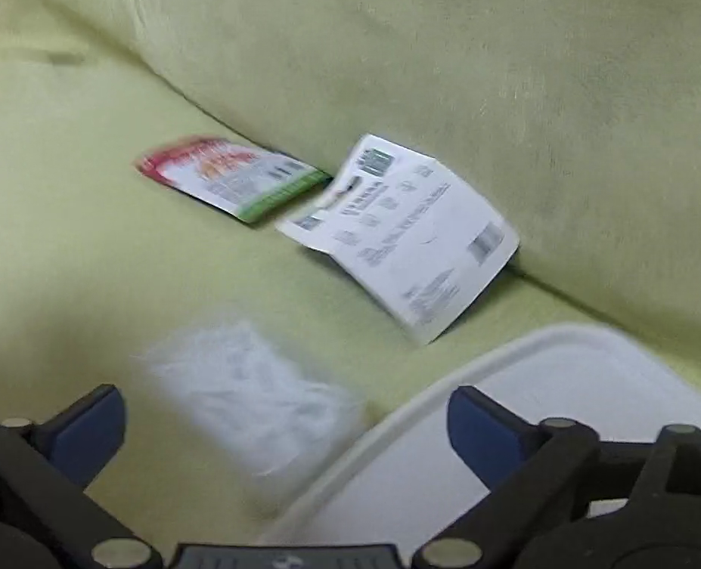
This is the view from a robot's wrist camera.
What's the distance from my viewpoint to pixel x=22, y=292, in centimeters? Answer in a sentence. Relative to the camera, pixel x=22, y=292 sits at a depth of 28.5cm.
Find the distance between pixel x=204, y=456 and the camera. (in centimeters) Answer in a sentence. The camera is separated from pixel x=204, y=456 by 21.7cm.
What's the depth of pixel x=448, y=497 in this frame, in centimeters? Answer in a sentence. Pixel x=448, y=497 lies at roughly 20.5cm from the camera.
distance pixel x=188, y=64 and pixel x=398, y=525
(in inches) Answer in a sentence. Pixel x=188, y=64 and pixel x=398, y=525 sit about 14.3in from each other.
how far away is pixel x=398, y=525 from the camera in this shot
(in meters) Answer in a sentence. The depth of pixel x=398, y=525 is 0.196m.
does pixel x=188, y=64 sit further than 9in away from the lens Yes
